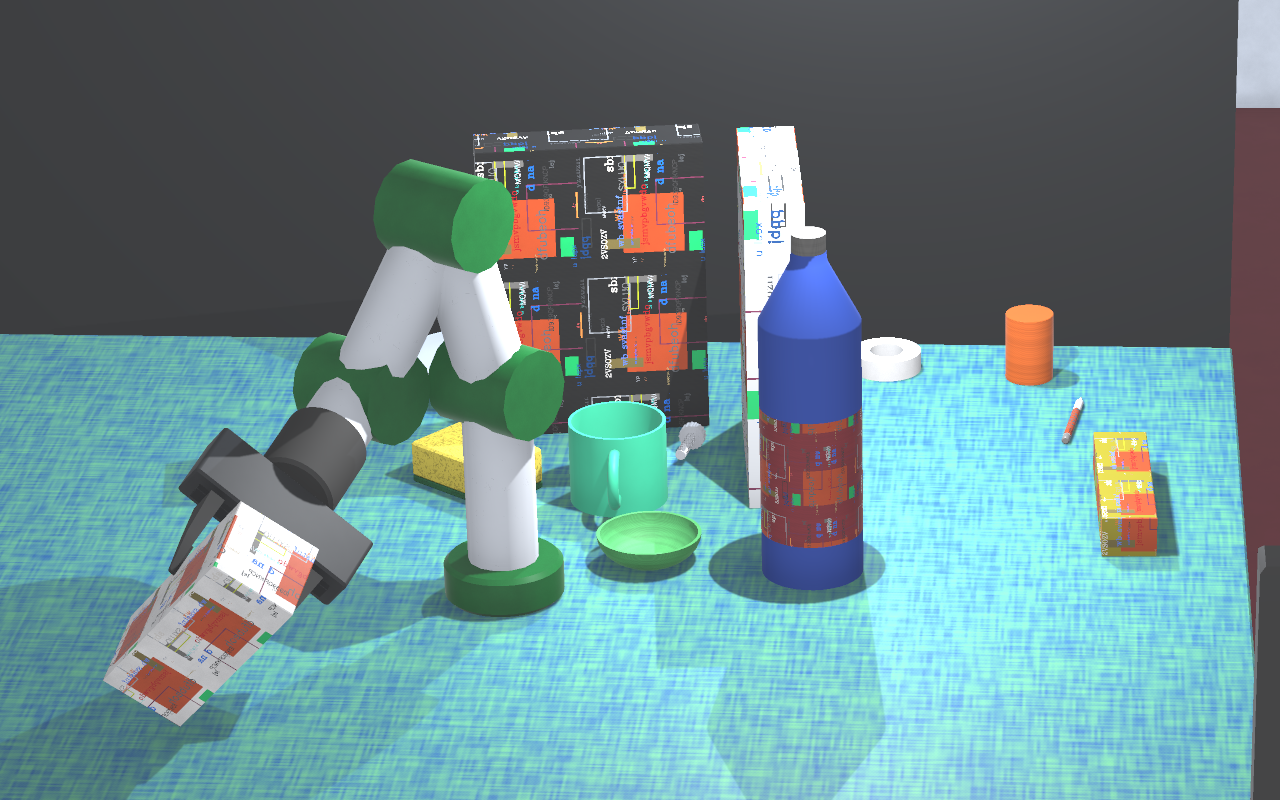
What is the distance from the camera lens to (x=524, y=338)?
3973mm

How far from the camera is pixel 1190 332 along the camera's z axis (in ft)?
14.832

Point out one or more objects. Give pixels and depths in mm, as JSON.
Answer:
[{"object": "mug", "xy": [617, 458], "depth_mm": 3792}, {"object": "box", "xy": [609, 261], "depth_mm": 3950}]

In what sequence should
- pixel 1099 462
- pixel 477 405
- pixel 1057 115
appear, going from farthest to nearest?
pixel 1057 115
pixel 1099 462
pixel 477 405

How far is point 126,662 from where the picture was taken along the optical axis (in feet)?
11.169

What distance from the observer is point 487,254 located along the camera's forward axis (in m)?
3.503

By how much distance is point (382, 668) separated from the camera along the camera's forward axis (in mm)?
3566

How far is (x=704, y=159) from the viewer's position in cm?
450.0

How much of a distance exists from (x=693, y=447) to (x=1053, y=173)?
2.255ft

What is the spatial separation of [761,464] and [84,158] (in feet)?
3.854

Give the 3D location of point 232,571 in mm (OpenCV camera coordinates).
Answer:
(-314, 132, 3303)

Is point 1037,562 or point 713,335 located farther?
point 713,335

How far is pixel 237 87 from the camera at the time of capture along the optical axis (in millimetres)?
4520

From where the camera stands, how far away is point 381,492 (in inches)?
153.51

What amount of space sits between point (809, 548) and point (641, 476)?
0.723 feet

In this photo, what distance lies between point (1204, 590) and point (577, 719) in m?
0.573

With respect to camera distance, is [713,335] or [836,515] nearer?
[836,515]

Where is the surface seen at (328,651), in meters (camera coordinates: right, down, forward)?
(-0.261, 0.211, 3.599)
